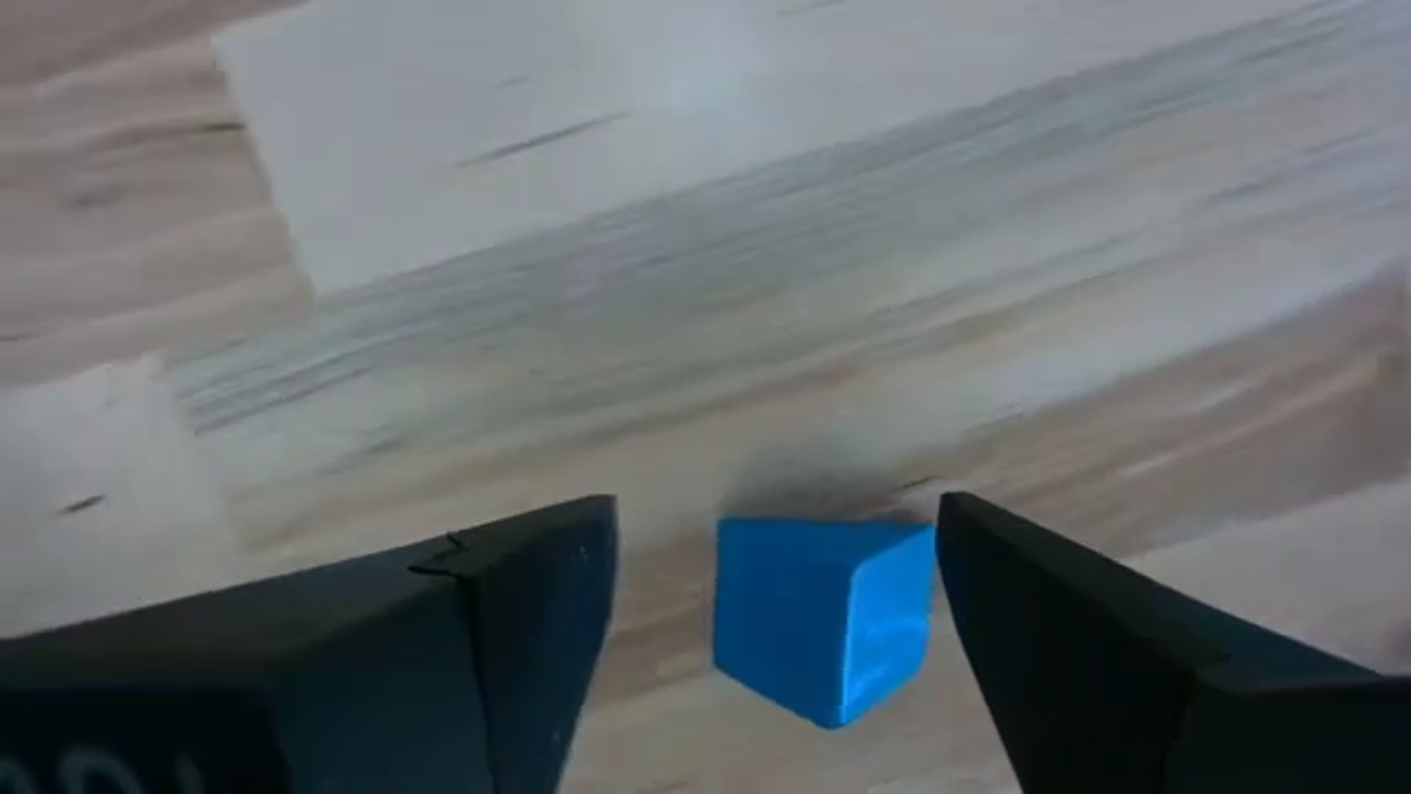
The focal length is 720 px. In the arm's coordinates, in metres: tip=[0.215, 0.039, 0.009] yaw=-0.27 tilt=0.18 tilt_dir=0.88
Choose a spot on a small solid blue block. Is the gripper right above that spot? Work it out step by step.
Small solid blue block: pixel (821, 581)
Going straight down, the gripper lands at: (760, 487)
Gap right in the image ≈ 0.007 m
Gap up in the image ≈ -0.011 m
Image right, in the arm's axes = (cos(yaw), sin(yaw)) = (cos(-0.27), sin(-0.27)) = (0.964, -0.267)
Image up, in the arm's axes = (-sin(yaw), cos(yaw)) = (0.267, 0.964)
Move = gap right × image right + gap up × image up = 0.007 × (0.964, -0.267) + (-0.011) × (0.267, 0.964) = (0.004, -0.012) m
Target = tip + move = (0.215, 0.039) + (0.004, -0.012) = (0.219, 0.027) m
Distance to move = √(0.004² + (-0.012)²) = 0.013 m
Lined up (within 0.02 m)? 0.013 < 0.02, so yes
